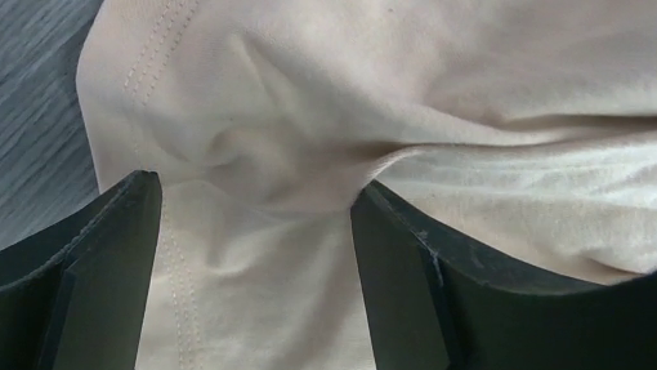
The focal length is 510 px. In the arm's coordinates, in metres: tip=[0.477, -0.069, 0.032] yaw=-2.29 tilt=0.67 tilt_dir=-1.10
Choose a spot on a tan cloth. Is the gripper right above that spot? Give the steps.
Tan cloth: pixel (423, 1)
Going straight down, the gripper lands at: (251, 182)
Offset right in the picture ≈ 0.054 m
Offset up in the picture ≈ 0.052 m
Picture right, in the arm's axes = (cos(yaw), sin(yaw)) = (cos(-2.29), sin(-2.29)) = (-0.659, -0.752)
Picture up, in the arm's axes = (-sin(yaw), cos(yaw)) = (0.752, -0.659)
Move = offset right × picture right + offset up × picture up = 0.054 × (-0.659, -0.752) + 0.052 × (0.752, -0.659) = (0.004, -0.075) m
Goal = tip + move = (0.477, -0.069) + (0.004, -0.075) = (0.481, -0.144) m
Distance to move = √(0.004² + (-0.075)²) = 0.075 m
Lined up (within 0.02 m)? 0.075 ≥ 0.02, so no
